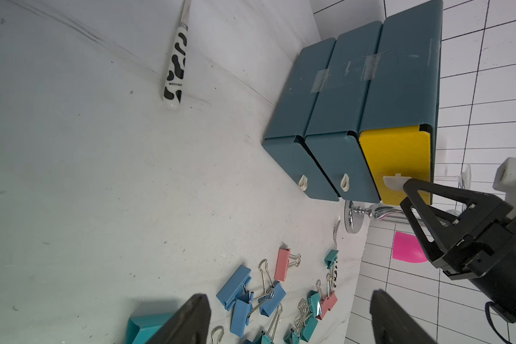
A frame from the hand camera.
- Taking the top-left corner as the origin, which would have the maximum y pixel coordinate, the teal binder clip @ (143, 326) or the cow-pattern handle?
- the teal binder clip
- Scanning this image left to right, as in English, would you reach the teal binder clip @ (143, 326) before or after the centre?
- before
- Making a collage where they overlap and the real depth order is kept, which of the teal binder clip @ (143, 326) or the blue clip @ (233, 290) goes behind?
- the blue clip
- From the camera's view, if a tape measure were pulled out from the blue clip @ (233, 290) to reach the gripper, which way would it extend, right or left?
- right
- When painting this scene from back to front, would the teal binder clip @ (143, 326) be painted before the blue clip @ (233, 290)?
- no
- Is the left half of the image free of the cow-pattern handle?
- no
